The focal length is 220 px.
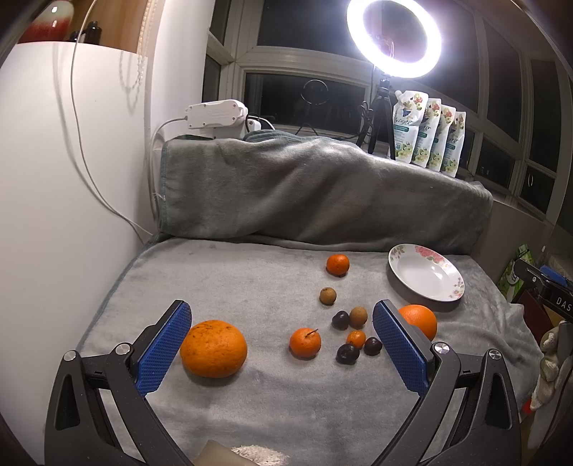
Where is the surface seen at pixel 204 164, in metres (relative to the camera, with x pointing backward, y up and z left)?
(-0.371, 0.136, 0.143)

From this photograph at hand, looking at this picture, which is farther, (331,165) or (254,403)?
(331,165)

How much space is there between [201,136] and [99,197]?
0.25 meters

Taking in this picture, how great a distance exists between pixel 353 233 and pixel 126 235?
0.45 metres

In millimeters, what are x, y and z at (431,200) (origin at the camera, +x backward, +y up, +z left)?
(-400, 84, -329)

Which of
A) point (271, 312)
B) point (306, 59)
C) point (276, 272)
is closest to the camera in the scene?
point (271, 312)

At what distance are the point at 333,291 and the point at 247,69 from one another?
1082 millimetres

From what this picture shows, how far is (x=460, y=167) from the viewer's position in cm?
107.3

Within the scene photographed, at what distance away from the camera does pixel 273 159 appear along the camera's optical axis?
353mm

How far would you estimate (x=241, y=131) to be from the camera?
0.36m

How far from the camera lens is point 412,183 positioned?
0.39 meters

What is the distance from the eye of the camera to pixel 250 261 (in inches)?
15.12

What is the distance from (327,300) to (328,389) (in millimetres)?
137

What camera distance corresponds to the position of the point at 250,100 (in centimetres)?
98.5

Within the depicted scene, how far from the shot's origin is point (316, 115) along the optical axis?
1.03 metres

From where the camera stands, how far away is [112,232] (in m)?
0.29

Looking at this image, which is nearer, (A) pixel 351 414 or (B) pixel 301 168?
(A) pixel 351 414
